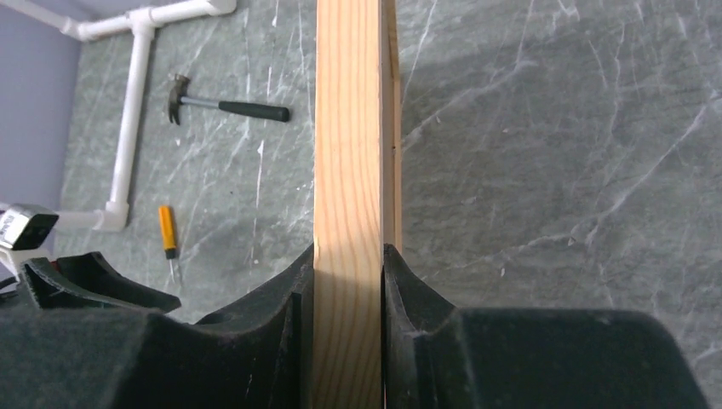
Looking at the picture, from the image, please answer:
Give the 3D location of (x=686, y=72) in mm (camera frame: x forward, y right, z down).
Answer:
(344, 300, -123)

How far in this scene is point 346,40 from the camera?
0.109 m

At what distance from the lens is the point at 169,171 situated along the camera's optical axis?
61.4 cm

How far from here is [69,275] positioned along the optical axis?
392 millimetres

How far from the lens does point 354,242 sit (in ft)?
0.338

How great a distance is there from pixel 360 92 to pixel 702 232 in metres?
0.379

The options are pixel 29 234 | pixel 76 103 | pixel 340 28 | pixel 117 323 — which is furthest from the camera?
pixel 76 103

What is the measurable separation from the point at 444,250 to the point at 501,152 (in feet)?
0.409

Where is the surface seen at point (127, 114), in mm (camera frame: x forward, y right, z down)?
(634, -417, -153)

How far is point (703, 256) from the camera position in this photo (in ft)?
1.069

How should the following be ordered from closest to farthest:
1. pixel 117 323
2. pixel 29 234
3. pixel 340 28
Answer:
1. pixel 117 323
2. pixel 340 28
3. pixel 29 234

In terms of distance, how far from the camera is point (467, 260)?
0.407 m

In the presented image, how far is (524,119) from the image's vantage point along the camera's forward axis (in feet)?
1.303

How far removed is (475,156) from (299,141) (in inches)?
9.43

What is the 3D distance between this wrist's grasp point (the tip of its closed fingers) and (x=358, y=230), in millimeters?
48

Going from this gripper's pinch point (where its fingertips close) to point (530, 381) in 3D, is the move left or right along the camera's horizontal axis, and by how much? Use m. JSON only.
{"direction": "right", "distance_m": 0.019}

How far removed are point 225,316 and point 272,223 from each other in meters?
0.454

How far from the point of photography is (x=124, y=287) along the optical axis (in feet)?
1.395

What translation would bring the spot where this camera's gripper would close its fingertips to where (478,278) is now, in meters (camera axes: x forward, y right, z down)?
(0.252, 0.126, 0.063)

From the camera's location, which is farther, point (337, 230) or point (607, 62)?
point (607, 62)

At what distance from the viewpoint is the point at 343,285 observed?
0.338 feet

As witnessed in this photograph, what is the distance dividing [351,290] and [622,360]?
0.254 ft

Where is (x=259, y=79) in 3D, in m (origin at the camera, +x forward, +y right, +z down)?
(0.555, -0.164, -0.185)

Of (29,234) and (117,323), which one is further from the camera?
(29,234)

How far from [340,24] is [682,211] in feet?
1.239

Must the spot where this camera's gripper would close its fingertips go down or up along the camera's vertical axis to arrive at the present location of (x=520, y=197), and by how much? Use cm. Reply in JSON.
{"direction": "up", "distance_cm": 2.5}

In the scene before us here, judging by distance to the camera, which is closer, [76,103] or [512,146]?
[512,146]
